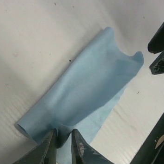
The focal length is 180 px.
Query: am I lined up on the cloth at (86,91) to within 1 cm
[A] Yes
[B] No
Result: B
Query: Is the cloth at (86,91) still farther away than 2.3 cm along the line the tool tip is pointing?
[A] Yes
[B] No
Result: A
